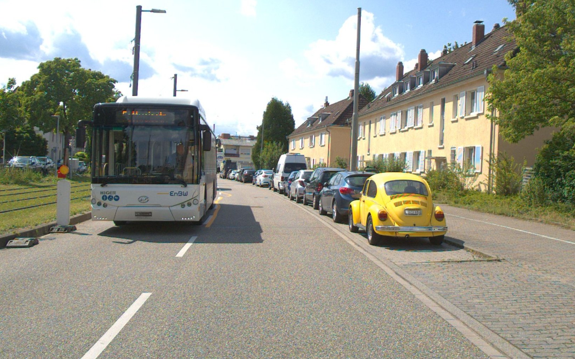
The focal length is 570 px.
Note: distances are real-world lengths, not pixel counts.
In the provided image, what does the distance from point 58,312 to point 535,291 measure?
574 centimetres

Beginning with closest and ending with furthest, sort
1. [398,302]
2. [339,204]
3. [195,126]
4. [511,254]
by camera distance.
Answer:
1. [398,302]
2. [511,254]
3. [195,126]
4. [339,204]

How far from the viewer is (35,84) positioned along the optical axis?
51.4 m

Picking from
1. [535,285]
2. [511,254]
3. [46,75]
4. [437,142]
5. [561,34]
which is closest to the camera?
[535,285]

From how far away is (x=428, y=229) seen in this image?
1142 cm

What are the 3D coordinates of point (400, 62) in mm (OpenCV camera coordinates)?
(10422, -10343, 52457)

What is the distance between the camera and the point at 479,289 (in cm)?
752

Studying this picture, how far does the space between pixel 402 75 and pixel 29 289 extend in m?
48.5

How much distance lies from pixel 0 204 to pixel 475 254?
54.9ft

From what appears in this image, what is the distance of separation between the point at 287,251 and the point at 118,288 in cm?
420

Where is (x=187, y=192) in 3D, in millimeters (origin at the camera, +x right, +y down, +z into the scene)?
(-2413, 297, 13787)

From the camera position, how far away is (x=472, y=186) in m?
29.7

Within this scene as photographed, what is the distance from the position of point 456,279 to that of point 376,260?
1975 millimetres

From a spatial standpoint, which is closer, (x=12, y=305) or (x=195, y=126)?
(x=12, y=305)

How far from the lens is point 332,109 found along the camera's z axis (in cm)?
7479

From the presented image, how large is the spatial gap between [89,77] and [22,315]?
165 feet

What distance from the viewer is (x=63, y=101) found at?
5026 centimetres

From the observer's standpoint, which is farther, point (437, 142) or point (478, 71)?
point (437, 142)

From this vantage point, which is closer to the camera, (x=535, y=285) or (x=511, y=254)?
(x=535, y=285)

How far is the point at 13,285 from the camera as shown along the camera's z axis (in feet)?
25.2

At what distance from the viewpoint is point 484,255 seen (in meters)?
10.5

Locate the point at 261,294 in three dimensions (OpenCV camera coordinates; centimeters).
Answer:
(-33, 138, 717)

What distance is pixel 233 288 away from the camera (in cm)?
752
